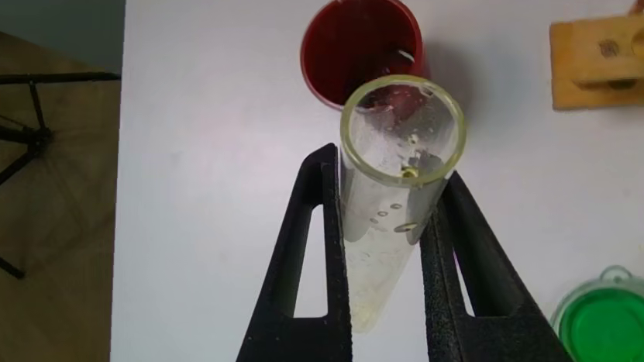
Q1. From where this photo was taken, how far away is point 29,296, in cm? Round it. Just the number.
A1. 151

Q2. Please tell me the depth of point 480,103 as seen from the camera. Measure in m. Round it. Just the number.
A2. 0.39

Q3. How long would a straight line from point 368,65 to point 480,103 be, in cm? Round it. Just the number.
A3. 10

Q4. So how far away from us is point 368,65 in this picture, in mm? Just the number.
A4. 420

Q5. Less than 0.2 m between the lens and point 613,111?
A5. no

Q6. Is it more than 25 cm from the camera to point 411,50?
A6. yes

